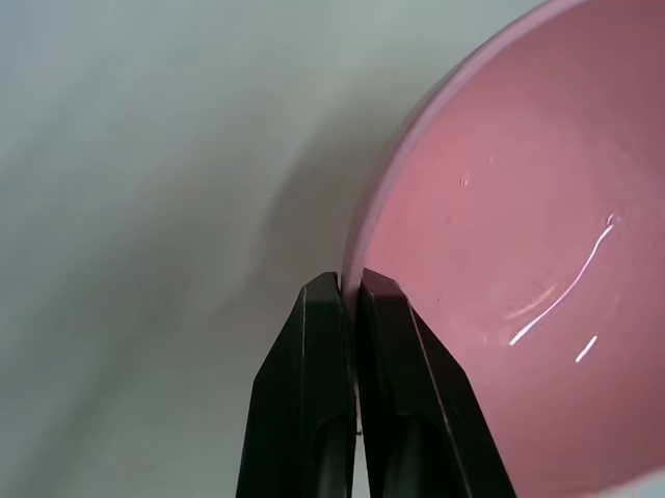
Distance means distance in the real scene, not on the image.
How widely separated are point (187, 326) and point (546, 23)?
13.4cm

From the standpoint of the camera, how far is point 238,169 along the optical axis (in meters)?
0.162

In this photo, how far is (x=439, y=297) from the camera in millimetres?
131

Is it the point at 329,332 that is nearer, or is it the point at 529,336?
the point at 329,332

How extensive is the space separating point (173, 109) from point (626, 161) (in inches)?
6.34

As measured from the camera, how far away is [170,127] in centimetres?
15.9

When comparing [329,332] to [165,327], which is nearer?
[329,332]

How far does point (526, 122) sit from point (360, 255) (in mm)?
72

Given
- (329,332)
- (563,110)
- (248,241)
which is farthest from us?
(248,241)

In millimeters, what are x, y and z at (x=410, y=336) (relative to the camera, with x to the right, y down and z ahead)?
(14, 15, 69)

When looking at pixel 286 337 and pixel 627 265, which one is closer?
pixel 286 337

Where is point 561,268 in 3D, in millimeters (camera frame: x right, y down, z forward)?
(81, 7, 140)

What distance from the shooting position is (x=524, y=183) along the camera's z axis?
5.03 inches

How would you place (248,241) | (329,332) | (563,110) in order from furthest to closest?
(248,241)
(563,110)
(329,332)

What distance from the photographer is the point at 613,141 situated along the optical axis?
0.125 m

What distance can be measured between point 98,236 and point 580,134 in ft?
0.544

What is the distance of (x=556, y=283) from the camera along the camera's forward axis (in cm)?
14.1

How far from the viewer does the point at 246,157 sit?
0.163 m

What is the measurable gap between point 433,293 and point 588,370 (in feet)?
0.221

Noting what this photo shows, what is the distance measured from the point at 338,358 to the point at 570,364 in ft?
0.389

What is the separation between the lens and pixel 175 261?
15.2 centimetres

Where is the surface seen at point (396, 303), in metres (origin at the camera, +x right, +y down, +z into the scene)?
(0.013, 0.010, 0.075)

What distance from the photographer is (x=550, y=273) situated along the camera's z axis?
0.459 ft
